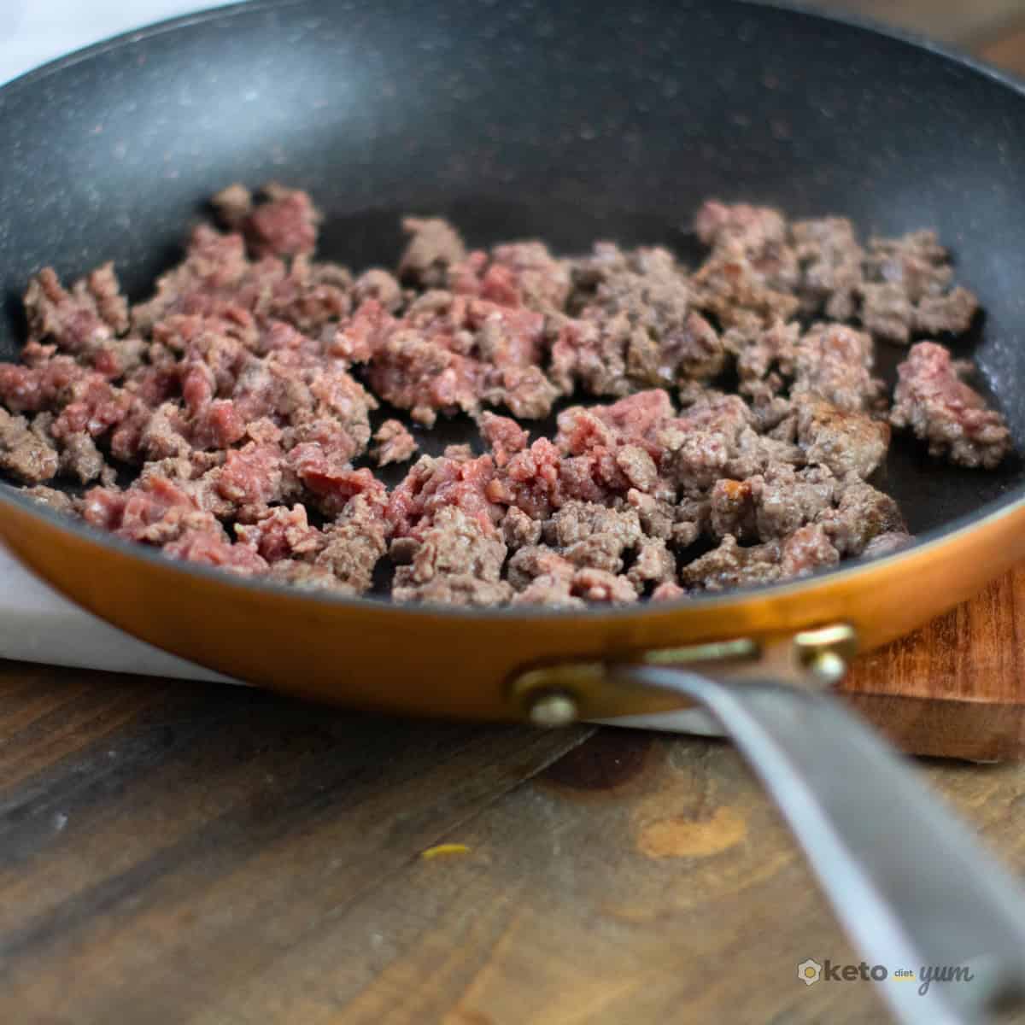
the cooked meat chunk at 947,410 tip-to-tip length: 3 cm
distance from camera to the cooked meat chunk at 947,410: 49 cm
